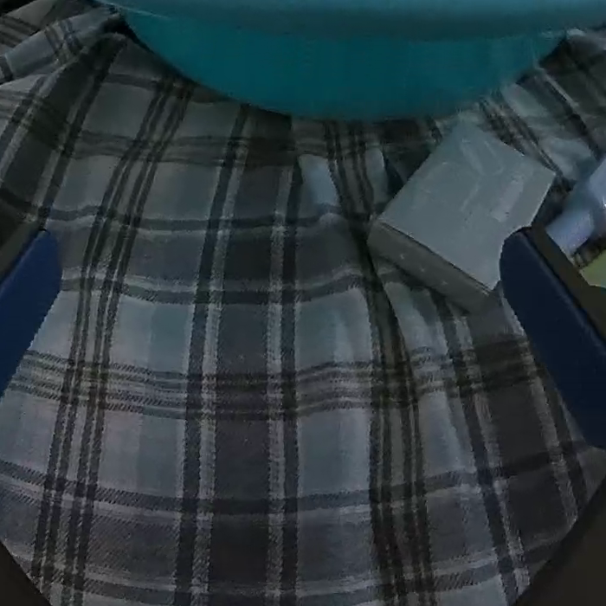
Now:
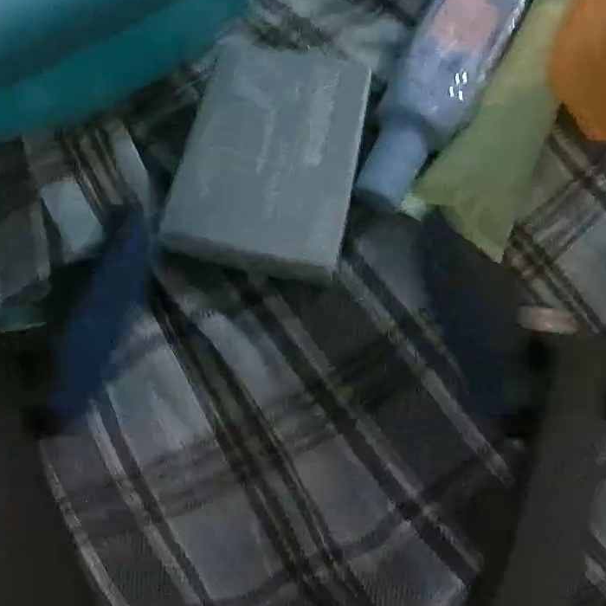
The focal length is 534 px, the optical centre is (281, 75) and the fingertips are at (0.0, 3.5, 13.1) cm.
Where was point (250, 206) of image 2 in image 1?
[447, 229]
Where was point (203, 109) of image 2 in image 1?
[434, 155]
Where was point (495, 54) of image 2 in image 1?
out of view
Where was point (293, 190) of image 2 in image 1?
[480, 231]
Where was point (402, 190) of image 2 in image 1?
[564, 252]
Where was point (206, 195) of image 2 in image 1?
[418, 209]
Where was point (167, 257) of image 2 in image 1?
[383, 233]
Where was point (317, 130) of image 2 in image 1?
[507, 200]
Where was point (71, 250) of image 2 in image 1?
[312, 203]
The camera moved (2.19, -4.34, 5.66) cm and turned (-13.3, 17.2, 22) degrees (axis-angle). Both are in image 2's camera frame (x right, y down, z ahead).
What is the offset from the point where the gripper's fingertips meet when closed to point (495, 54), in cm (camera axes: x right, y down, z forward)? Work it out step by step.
In image 1: out of view, so can't triangulate
Depth ≈ 16.1 cm
Right of the camera ≈ 6.9 cm
Down from the camera ≈ -0.7 cm
Offset = (right, down, depth) − fingertips = (6.9, -0.7, 16.1) − (0.0, 3.5, 13.1) = (6.9, -4.2, 3.0) cm
Is that point where the fingertips would close? no
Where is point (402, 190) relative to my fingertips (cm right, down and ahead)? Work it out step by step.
In image 1: (564, 252)
Lens distortion: large, but it mostly cancels out here
Corrected for the turn = (564, 252) rotated by (13.3, -17.2, -22) degrees = (397, 39)
Disparity in y = 39 − 190 = -151 px
Pixels from centre = 39 − 75 = -36 px
Depth = (focal length × move down − pixels from centre × move ahead) / disparity = (534 × (-4.34) − (-36) × 5.66) / (-151) = (-2317.56 − (-203.76)) / (-151) = -2113.8 / (-151) = 14.0 cm
Right of the camera ≈ 3.3 cm
Down from the camera ≈ 3.1 cm
Offset = (right, down, depth) − fingertips = (3.3, 3.1, 14.0) − (0.0, 3.5, 13.1) = (3.3, -0.4, 0.9) cm
Is that point where the fingertips would close? maybe
